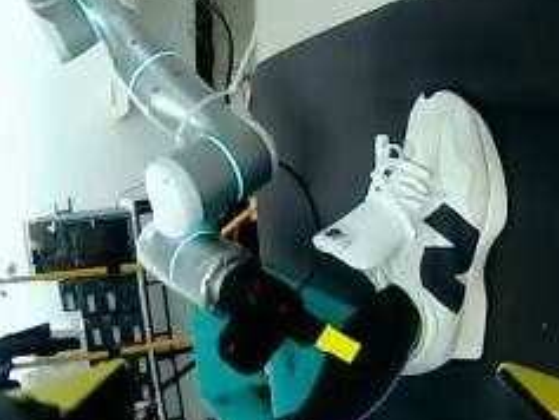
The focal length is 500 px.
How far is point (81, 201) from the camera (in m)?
3.079
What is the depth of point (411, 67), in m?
0.560
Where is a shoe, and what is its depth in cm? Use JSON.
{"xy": [428, 222], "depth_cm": 45.3}
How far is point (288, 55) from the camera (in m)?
0.833
